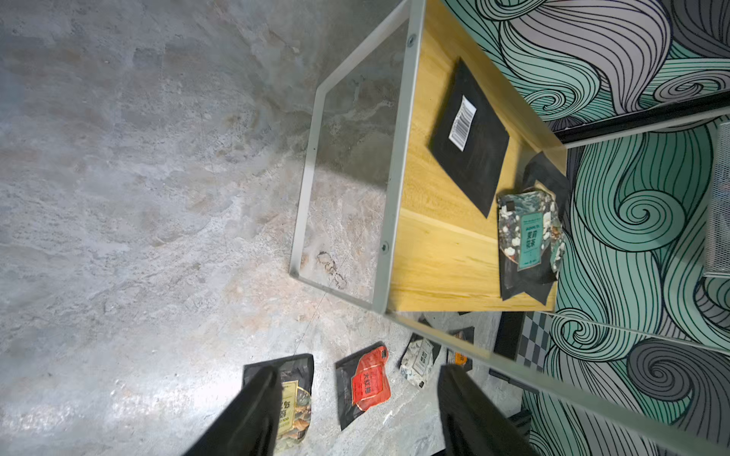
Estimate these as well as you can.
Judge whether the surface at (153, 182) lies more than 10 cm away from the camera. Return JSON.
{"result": true}
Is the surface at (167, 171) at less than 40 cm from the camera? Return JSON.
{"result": true}
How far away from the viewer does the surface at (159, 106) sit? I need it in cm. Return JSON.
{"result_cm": 21.2}
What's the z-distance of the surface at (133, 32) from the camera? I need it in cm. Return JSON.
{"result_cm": 20.2}
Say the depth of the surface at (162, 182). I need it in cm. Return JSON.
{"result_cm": 21.5}
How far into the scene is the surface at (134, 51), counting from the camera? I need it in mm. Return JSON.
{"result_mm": 202}
